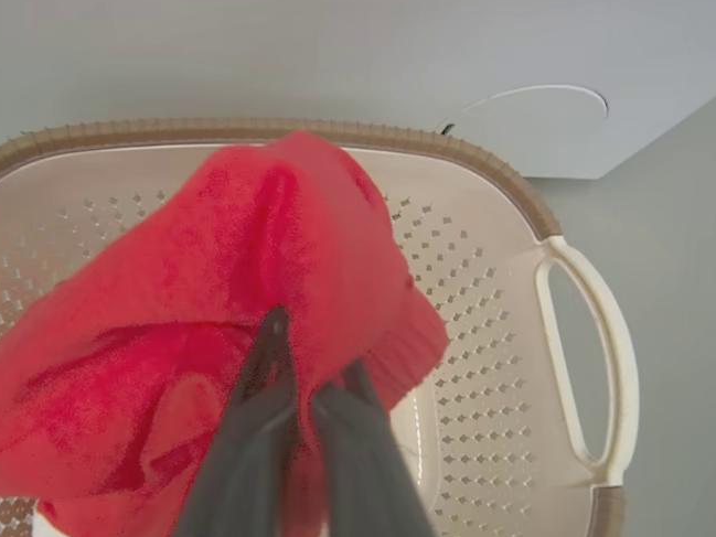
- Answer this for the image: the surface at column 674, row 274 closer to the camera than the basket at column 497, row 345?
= No.
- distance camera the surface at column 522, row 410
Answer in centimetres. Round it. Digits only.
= 30
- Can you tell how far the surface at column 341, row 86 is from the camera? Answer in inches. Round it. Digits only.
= 13
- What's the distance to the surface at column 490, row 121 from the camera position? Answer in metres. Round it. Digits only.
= 0.37
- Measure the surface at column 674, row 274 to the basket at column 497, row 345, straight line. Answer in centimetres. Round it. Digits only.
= 25
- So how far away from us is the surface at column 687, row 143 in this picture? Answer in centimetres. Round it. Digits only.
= 53
